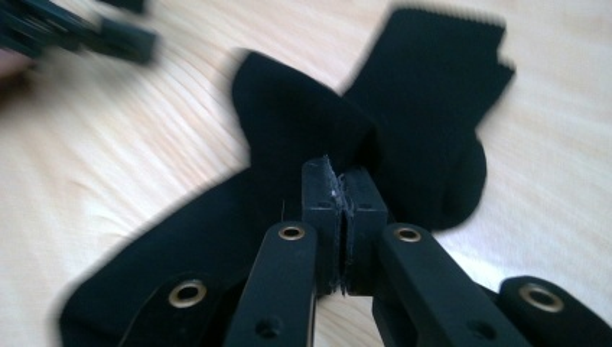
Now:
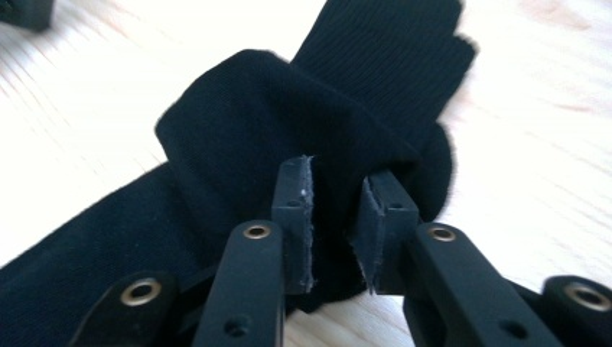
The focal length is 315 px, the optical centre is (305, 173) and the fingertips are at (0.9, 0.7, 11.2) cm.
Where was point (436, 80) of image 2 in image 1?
[473, 96]
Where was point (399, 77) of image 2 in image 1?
[439, 94]
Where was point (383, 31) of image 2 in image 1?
[427, 54]
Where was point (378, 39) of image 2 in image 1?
[422, 61]
